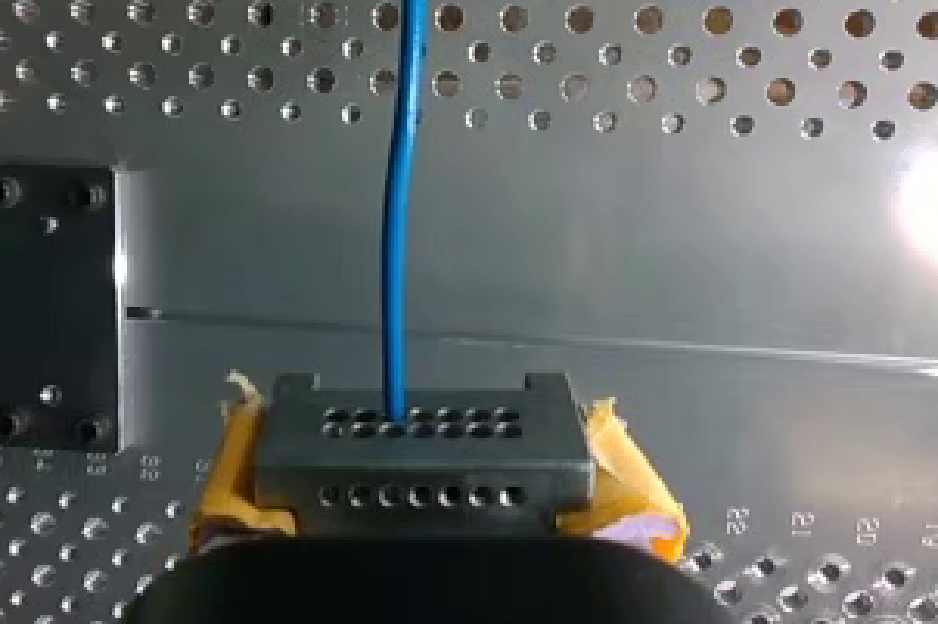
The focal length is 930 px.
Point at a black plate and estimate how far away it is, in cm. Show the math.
Position in the image: (57, 299)
Opposite edges: (43, 166), (43, 445)
Size in pixels = 445 − 166 = 279 px
Actual size ≈ 9.8 cm
Depth = focal length × actual size ÷ size in pixels = 930 × 9.8 ÷ 279 = 32.7 cm
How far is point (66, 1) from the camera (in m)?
0.308
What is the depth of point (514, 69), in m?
0.290
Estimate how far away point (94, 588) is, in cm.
34.4
